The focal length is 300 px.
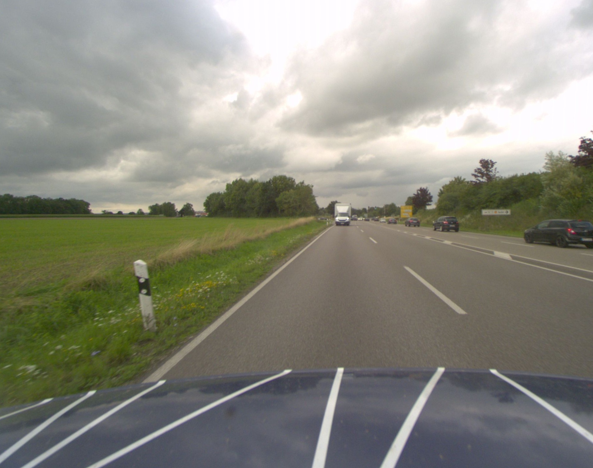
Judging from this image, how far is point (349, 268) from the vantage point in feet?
30.0

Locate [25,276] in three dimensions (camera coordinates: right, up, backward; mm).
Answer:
(-7503, -1159, -9774)

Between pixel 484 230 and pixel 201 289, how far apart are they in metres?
31.8

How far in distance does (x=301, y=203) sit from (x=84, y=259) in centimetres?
5256

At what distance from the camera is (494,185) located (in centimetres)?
3603

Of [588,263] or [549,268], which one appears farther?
[588,263]

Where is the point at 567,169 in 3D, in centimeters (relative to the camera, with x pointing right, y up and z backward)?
(2378, 563, -2249)

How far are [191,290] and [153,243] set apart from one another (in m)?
12.2

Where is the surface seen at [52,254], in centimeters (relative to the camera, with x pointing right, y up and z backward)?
(-1067, -84, -1522)

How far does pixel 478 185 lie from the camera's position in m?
40.7

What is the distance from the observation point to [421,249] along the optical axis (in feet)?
43.5

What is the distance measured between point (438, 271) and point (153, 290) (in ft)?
24.4

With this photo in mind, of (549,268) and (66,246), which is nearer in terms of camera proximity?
(549,268)

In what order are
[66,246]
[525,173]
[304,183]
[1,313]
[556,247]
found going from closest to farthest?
[1,313] → [556,247] → [66,246] → [525,173] → [304,183]

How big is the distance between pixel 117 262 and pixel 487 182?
4261 centimetres

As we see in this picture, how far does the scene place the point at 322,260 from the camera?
1118 centimetres

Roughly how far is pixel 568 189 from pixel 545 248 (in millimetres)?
12841

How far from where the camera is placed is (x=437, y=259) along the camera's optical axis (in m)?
10.2

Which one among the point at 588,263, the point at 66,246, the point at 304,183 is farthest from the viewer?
the point at 304,183

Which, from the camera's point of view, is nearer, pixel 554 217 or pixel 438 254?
pixel 438 254

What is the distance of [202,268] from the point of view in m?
10.4

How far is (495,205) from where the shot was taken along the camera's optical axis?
111 ft

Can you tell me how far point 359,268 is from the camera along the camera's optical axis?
907 cm
